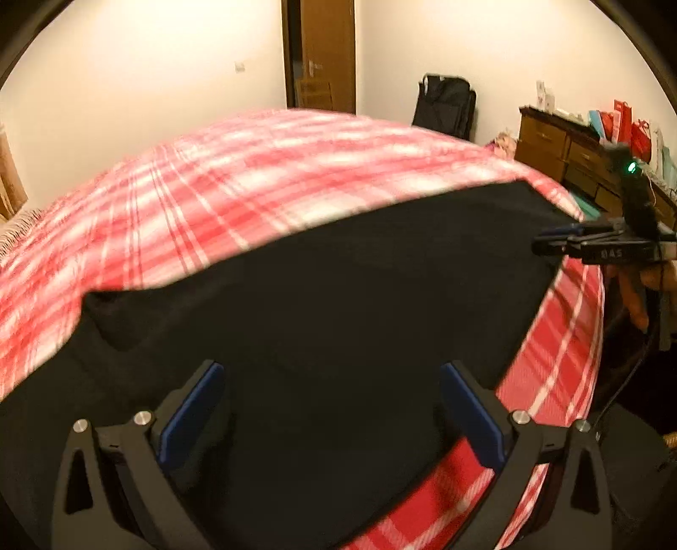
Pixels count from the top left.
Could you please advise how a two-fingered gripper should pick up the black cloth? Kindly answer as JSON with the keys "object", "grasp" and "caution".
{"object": "black cloth", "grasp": "pinch a corner or a raised fold along its edge, then lift slowly", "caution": "avoid pinching the checked cloth underneath along with it"}
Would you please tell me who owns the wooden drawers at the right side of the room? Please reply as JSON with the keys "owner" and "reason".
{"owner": null, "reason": "I can't tell who owns the drawers, as the photo doesn't show it"}
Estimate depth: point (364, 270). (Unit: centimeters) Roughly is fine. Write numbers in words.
Nineteen centimetres.
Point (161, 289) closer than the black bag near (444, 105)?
Yep.
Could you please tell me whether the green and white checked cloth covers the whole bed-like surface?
The checked cloth is actually red and white, not green and white, and a black cloth lies over part of it.
